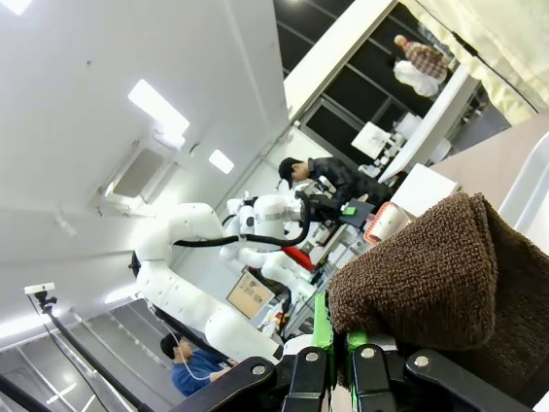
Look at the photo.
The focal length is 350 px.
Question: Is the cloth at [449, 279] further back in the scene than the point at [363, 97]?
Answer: no

